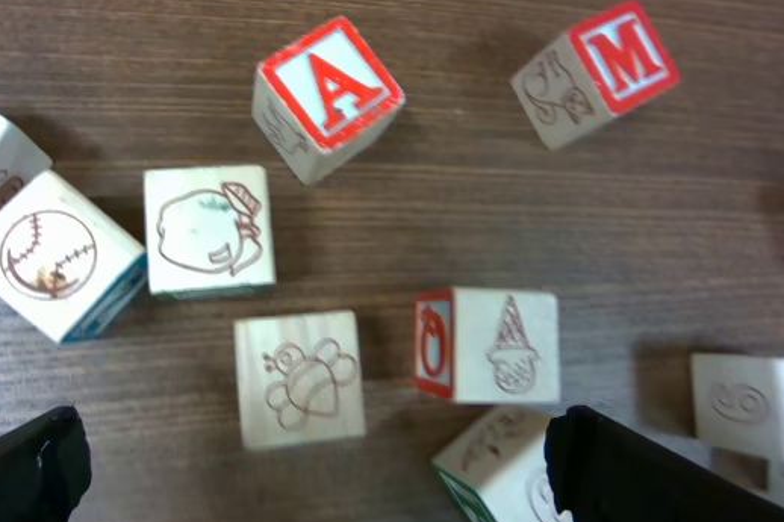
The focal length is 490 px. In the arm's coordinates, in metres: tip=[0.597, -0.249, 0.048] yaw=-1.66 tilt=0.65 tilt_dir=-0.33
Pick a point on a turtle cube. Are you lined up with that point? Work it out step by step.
Turtle cube: pixel (298, 356)
Spot straight below the gripper: (302, 417)
Offset right in the picture ≈ -0.001 m
Offset up in the picture ≈ 0.015 m
Picture right, in the arm's axes = (cos(yaw), sin(yaw)) = (cos(-1.66), sin(-1.66)) = (-0.089, -0.996)
Picture up, in the arm's axes = (-sin(yaw), cos(yaw)) = (0.996, -0.089)
Move = offset right × picture right + offset up × picture up = -0.001 × (-0.089, -0.996) + 0.015 × (0.996, -0.089) = (0.015, 0.000) m
Goal = tip + move = (0.597, -0.249) + (0.015, 0.000) = (0.612, -0.249) m
Distance to move = √(0.015² + 0.000²) = 0.015 m
Lined up (within 0.02 m)? 0.015 < 0.02, so yes
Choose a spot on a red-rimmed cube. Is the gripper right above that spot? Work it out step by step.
Red-rimmed cube: pixel (604, 68)
Spot straight below the gripper: (302, 417)
Offset right in the picture ≈ 0.088 m
Offset up in the picture ≈ 0.100 m
Picture right, in the arm's axes = (cos(yaw), sin(yaw)) = (cos(-1.66), sin(-1.66)) = (-0.089, -0.996)
Picture up, in the arm's axes = (-sin(yaw), cos(yaw)) = (0.996, -0.089)
Move = offset right × picture right + offset up × picture up = 0.088 × (-0.089, -0.996) + 0.100 × (0.996, -0.089) = (0.092, -0.097) m
Goal = tip + move = (0.597, -0.249) + (0.092, -0.097) = (0.689, -0.346) m
Distance to move = √(0.092² + (-0.097)²) = 0.134 m
Lined up (within 0.02 m)? 0.134 ≥ 0.02, so no
